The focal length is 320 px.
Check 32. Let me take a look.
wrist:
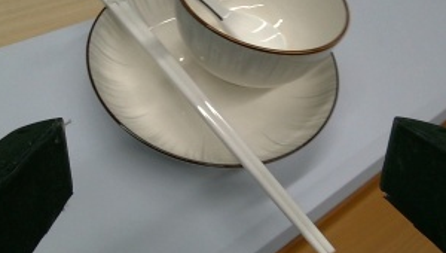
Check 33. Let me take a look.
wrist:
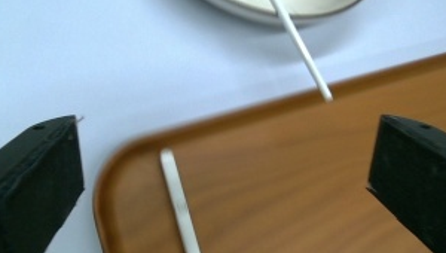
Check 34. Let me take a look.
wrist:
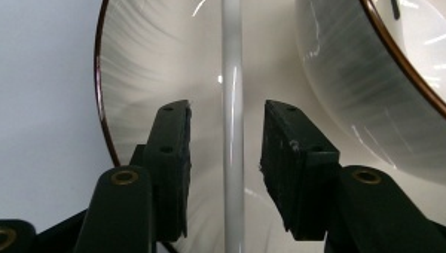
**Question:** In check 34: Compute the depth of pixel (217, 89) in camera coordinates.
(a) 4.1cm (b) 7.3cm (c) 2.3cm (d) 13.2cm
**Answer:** (d) 13.2cm

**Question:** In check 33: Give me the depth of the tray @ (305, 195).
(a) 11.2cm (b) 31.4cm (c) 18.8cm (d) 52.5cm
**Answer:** (c) 18.8cm

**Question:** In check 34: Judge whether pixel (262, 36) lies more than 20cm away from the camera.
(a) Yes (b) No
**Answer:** (b) No

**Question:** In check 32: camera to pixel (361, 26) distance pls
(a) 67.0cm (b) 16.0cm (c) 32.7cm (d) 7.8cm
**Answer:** (c) 32.7cm

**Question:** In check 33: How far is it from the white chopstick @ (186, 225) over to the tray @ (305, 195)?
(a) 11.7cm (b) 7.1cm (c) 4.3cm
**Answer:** (b) 7.1cm

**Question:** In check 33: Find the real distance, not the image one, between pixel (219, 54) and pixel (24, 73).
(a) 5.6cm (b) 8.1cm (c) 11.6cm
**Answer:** (c) 11.6cm

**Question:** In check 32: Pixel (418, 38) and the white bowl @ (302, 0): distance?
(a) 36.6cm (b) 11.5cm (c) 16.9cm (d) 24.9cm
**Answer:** (c) 16.9cm

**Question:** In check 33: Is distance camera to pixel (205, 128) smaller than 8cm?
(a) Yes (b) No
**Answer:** (b) No

